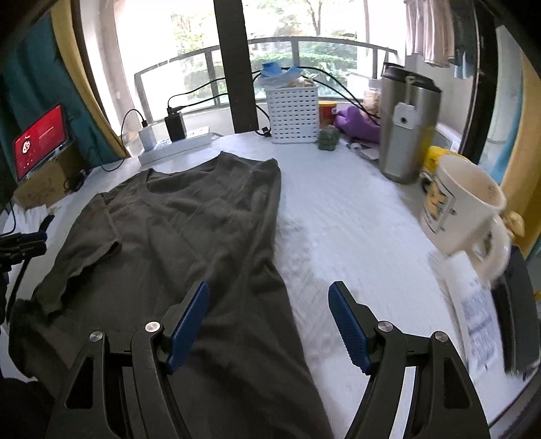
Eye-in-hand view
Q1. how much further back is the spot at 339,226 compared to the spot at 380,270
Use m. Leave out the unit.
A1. 0.045

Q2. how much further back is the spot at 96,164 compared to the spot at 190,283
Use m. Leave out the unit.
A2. 0.315

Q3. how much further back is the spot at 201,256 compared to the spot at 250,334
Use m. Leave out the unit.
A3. 0.062

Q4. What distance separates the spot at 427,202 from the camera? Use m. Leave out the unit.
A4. 0.183

